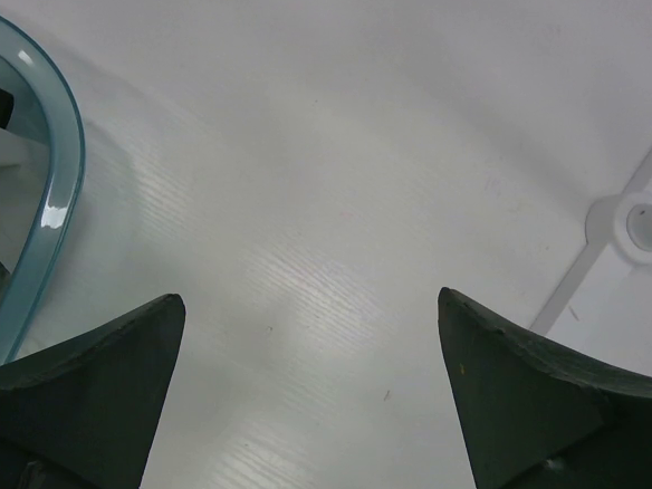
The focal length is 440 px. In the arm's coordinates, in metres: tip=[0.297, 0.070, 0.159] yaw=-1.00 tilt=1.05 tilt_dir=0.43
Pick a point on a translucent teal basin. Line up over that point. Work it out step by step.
Translucent teal basin: at (54, 191)
Where the gripper would land: (267, 310)
Offset right in the picture ≈ -0.101 m
Offset up in the picture ≈ 0.050 m
Picture right, in the arm's axes = (cos(yaw), sin(yaw)) = (cos(-1.00), sin(-1.00)) = (0.540, -0.841)
Picture up, in the arm's axes = (-sin(yaw), cos(yaw)) = (0.841, 0.540)
Move = offset right · picture right + offset up · picture up = -0.101 · (0.540, -0.841) + 0.050 · (0.841, 0.540) = (-0.012, 0.112) m
Goal = tip + move = (0.297, 0.070) + (-0.012, 0.112) = (0.285, 0.182) m
Length of the move = √((-0.012)² + 0.112²) = 0.113 m
Already lined up (within 0.02 m)? 0.113 ≥ 0.02, so no
